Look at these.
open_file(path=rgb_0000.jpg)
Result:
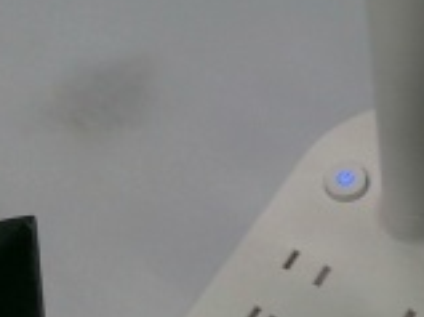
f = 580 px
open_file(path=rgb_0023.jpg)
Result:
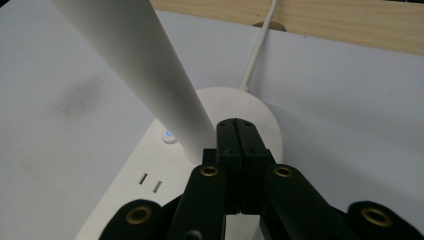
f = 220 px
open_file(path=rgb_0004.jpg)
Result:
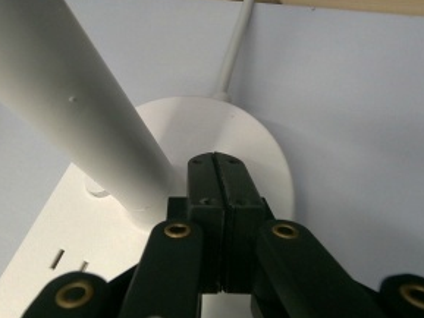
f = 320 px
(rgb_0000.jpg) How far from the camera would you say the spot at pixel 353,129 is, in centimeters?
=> 22.2 cm
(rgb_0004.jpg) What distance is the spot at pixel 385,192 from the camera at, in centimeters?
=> 13.7 cm
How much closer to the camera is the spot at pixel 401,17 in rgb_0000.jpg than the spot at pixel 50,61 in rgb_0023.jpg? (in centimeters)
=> 18.9 cm
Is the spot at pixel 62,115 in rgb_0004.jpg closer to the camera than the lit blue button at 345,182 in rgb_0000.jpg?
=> yes
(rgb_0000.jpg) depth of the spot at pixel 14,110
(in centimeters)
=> 33.2 cm
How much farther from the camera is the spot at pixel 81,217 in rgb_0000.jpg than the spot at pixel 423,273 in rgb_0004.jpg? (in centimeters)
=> 15.3 cm
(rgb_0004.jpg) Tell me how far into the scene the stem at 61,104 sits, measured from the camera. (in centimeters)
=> 5.8 cm
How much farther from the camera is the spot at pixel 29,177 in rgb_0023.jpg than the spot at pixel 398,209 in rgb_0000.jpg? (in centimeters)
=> 3.2 cm
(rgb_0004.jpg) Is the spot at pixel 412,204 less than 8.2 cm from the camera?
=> no
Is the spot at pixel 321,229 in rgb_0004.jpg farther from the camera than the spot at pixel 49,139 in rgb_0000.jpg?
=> no
